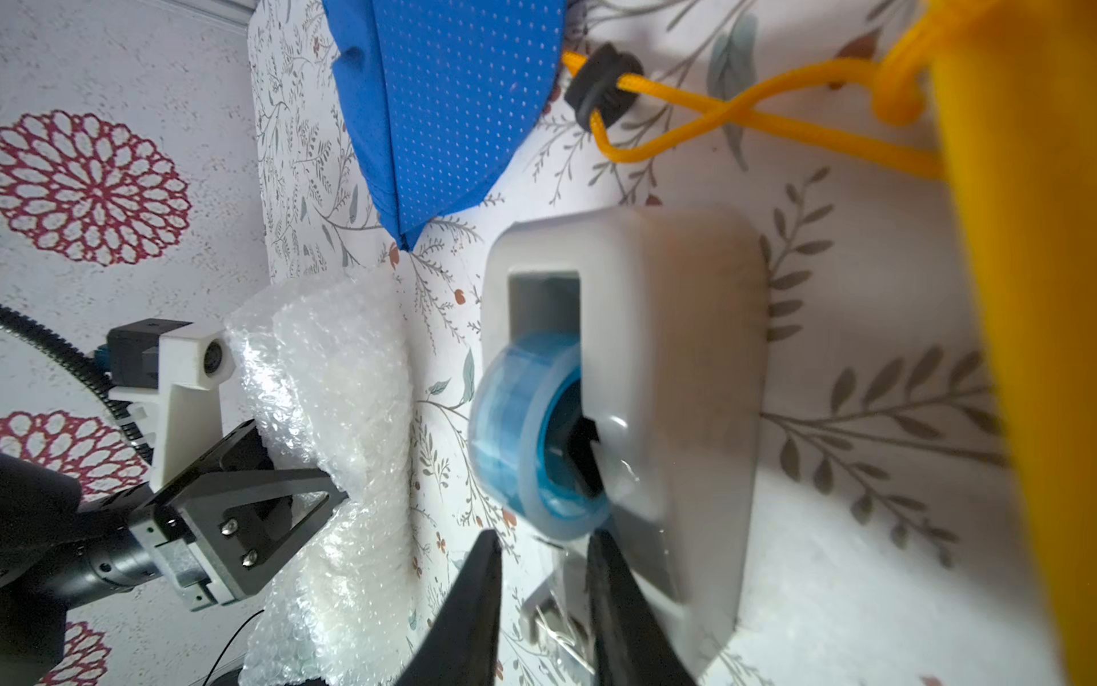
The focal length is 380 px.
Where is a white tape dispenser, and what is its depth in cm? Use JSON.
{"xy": [615, 418], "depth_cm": 7.3}
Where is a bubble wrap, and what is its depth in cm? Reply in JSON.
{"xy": [317, 341], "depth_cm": 17.9}
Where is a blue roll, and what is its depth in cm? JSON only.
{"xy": [527, 389], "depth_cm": 7.9}
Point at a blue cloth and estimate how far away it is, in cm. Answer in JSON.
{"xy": [443, 70], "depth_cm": 14.2}
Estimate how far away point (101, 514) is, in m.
0.217
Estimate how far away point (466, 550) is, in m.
0.226
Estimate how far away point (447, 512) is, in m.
0.238
